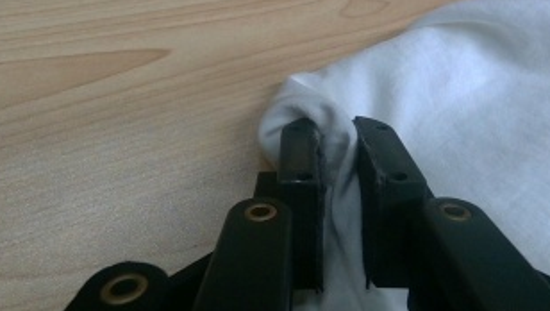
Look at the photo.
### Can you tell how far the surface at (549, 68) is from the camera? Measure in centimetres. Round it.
Measured from the camera, the surface at (549, 68) is 13 cm away.

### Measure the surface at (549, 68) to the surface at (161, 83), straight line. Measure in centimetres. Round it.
As the crow flies, the surface at (549, 68) to the surface at (161, 83) is 13 cm.

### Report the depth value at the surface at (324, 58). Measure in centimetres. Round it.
The surface at (324, 58) appears at a camera distance of 13 cm.

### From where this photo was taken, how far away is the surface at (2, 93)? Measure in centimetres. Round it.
Seen from the camera, the surface at (2, 93) lies at a depth of 11 cm.

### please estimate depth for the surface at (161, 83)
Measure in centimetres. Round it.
The surface at (161, 83) lies at roughly 12 cm from the camera.

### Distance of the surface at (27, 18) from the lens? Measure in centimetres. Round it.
The surface at (27, 18) sits 12 cm from the camera.

